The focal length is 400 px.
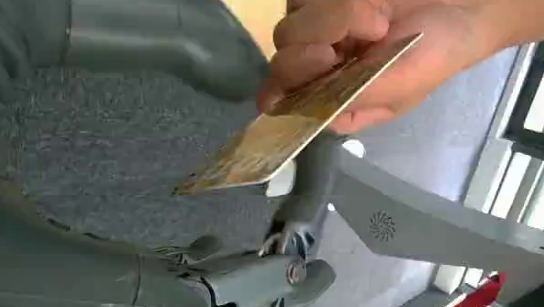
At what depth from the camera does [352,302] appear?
99.58 inches

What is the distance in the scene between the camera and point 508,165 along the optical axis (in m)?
3.17

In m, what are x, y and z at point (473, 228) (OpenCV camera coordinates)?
(0.534, 0.200, 1.049)

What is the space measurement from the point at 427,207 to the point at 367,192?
0.18 meters

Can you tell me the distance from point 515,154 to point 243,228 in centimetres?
258.7

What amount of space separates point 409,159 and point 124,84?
1.77 m

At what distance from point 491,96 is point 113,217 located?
2730 mm

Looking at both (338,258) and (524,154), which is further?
(524,154)

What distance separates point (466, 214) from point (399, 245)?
0.21 metres

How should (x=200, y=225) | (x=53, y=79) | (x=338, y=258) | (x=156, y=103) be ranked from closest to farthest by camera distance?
1. (x=53, y=79)
2. (x=156, y=103)
3. (x=200, y=225)
4. (x=338, y=258)

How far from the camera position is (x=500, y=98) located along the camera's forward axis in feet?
9.85

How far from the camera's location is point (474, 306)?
1031 millimetres

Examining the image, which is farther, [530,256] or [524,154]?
[524,154]

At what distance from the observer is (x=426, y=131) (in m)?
2.35

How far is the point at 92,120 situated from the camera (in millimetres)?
1038

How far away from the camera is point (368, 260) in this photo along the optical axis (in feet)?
8.04

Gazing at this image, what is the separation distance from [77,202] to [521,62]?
3.09m

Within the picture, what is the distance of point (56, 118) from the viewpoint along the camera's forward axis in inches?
38.38

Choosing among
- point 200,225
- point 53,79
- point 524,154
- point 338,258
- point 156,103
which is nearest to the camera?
point 53,79

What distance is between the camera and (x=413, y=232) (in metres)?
1.16

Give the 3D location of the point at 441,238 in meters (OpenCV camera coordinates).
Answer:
(0.470, 0.237, 1.097)

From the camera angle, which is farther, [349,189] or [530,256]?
[349,189]

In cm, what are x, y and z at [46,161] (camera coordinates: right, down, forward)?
(-57.6, 2.1, 99.5)
